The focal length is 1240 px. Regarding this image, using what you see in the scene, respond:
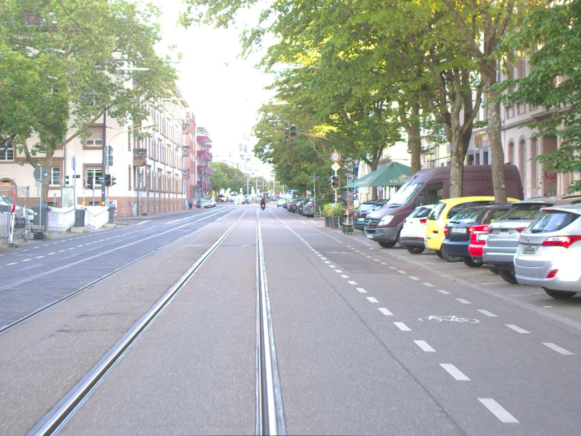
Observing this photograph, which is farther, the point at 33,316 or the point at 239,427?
the point at 33,316

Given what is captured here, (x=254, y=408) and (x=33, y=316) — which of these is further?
(x=33, y=316)

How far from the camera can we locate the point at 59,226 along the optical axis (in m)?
52.7

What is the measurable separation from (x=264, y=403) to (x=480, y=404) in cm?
165

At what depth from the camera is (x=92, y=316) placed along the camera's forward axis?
1637cm

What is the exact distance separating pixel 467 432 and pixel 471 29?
2303cm

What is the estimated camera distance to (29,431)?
27.0 ft

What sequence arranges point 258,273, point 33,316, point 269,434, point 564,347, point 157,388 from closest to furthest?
point 269,434
point 157,388
point 564,347
point 33,316
point 258,273

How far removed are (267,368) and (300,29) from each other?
3067 cm

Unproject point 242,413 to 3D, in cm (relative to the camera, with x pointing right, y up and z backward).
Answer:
(-34, -138, -887)

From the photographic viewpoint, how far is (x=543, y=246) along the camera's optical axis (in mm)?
18355

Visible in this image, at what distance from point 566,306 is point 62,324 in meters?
7.63

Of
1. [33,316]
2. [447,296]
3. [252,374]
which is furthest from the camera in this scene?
[447,296]

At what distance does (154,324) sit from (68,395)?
5434 mm

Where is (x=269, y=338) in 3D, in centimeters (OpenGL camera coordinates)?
(-23, -133, -1385)

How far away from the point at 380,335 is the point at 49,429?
670 cm

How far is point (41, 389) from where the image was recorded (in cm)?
1000

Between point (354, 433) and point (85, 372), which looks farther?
point (85, 372)

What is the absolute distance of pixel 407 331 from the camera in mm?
14685

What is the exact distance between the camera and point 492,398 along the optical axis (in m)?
9.92

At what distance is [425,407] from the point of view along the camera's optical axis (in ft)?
31.0

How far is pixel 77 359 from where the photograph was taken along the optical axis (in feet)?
39.0

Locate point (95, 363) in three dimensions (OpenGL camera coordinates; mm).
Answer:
(-1815, -1340, -11552)
